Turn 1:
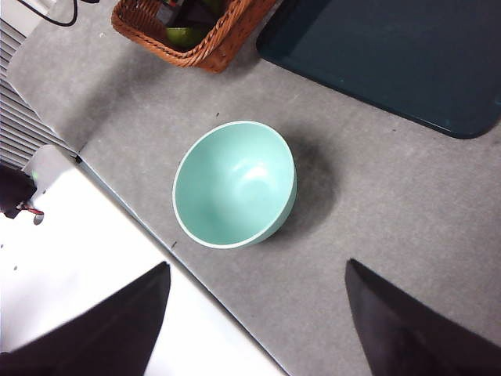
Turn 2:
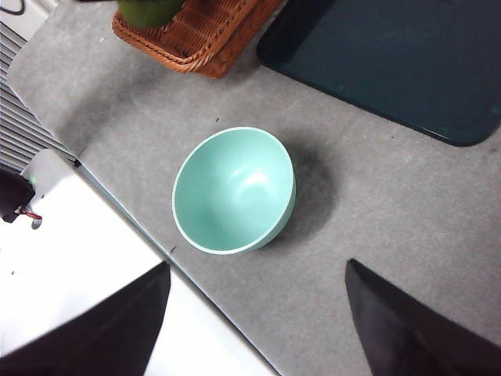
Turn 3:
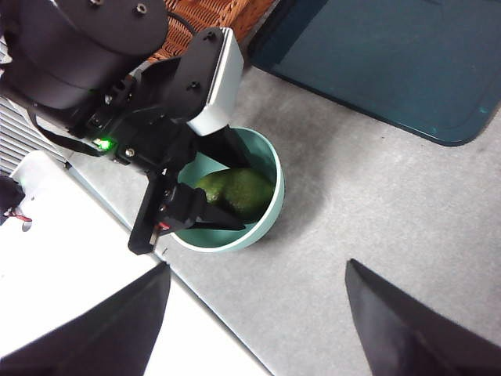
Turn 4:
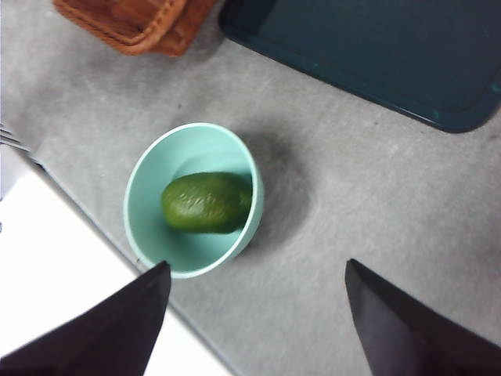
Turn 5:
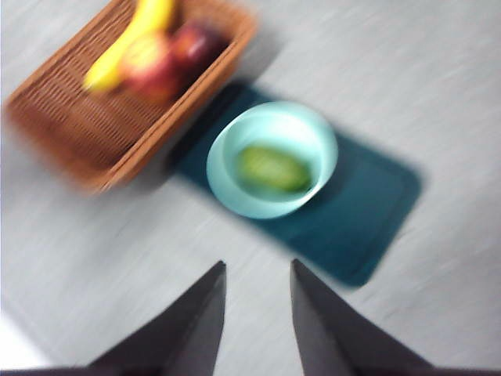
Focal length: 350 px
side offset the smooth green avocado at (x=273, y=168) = Right 16mm
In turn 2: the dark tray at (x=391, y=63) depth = 351mm
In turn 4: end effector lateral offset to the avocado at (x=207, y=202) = Left 38mm
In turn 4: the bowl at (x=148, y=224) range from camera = 293mm
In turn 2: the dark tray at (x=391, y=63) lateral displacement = Right 133mm
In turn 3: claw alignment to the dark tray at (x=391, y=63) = Right 133mm / up 59mm
